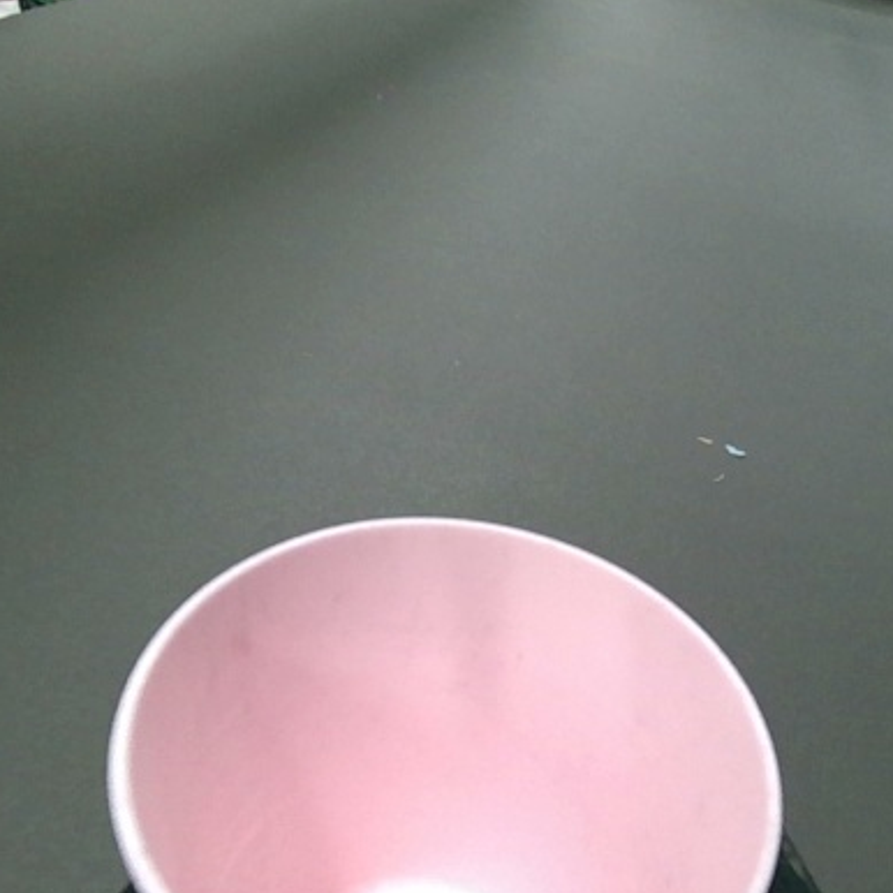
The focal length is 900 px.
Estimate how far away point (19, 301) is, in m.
0.292
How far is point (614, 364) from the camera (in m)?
0.332
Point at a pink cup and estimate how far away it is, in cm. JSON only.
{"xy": [445, 790], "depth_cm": 15.4}
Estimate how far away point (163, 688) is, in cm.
10.7
